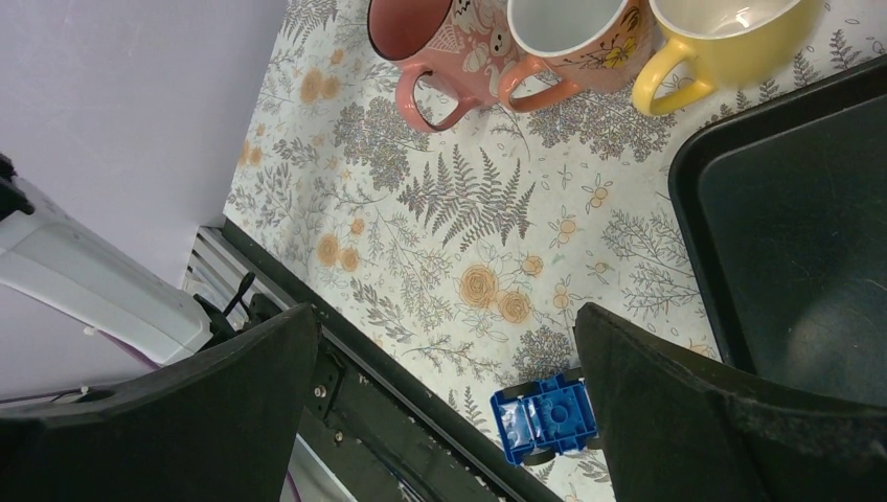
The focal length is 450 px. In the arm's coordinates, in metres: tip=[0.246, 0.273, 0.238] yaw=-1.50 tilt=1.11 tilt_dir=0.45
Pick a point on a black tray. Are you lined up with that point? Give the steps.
Black tray: at (777, 178)
Spot straight below the gripper: (634, 307)
Offset right in the picture ≈ 0.092 m
Offset up in the picture ≈ 0.083 m
Picture right, in the arm's axes = (cos(yaw), sin(yaw)) = (cos(-1.50), sin(-1.50)) = (0.071, -0.997)
Picture up, in the arm's axes = (-sin(yaw), cos(yaw)) = (0.997, 0.071)
Move = offset right · picture right + offset up · picture up = 0.092 · (0.071, -0.997) + 0.083 · (0.997, 0.071) = (0.089, -0.086) m
New position = tip + move = (0.246, 0.273) + (0.089, -0.086) = (0.335, 0.187) m
Distance to move = √(0.089² + (-0.086)²) = 0.124 m
Lined up (within 0.02 m)? 0.124 ≥ 0.02, so no
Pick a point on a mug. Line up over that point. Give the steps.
Mug: at (737, 39)
Spot straight below the gripper: (634, 307)
Offset right in the picture ≈ 0.081 m
Offset up in the picture ≈ 0.134 m
Picture right, in the arm's axes = (cos(yaw), sin(yaw)) = (cos(-1.50), sin(-1.50)) = (0.071, -0.997)
Picture up, in the arm's axes = (-sin(yaw), cos(yaw)) = (0.997, 0.071)
Move = offset right · picture right + offset up · picture up = 0.081 · (0.071, -0.997) + 0.134 · (0.997, 0.071) = (0.139, -0.071) m
New position = tip + move = (0.246, 0.273) + (0.139, -0.071) = (0.385, 0.202) m
Distance to move = √(0.139² + (-0.071)²) = 0.156 m
Lined up already (within 0.02 m)? 0.156 ≥ 0.02, so no
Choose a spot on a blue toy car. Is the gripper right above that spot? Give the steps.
Blue toy car: at (543, 413)
Spot straight below the gripper: (634, 307)
Offset right in the picture ≈ -0.063 m
Offset up in the picture ≈ -0.080 m
Picture right, in the arm's axes = (cos(yaw), sin(yaw)) = (cos(-1.50), sin(-1.50)) = (0.071, -0.997)
Picture up, in the arm's axes = (-sin(yaw), cos(yaw)) = (0.997, 0.071)
Move = offset right · picture right + offset up · picture up = -0.063 · (0.071, -0.997) + (-0.080) · (0.997, 0.071) = (-0.084, 0.057) m
New position = tip + move = (0.246, 0.273) + (-0.084, 0.057) = (0.162, 0.330) m
Distance to move = √((-0.084)² + 0.057²) = 0.102 m
Lined up (within 0.02 m)? 0.102 ≥ 0.02, so no
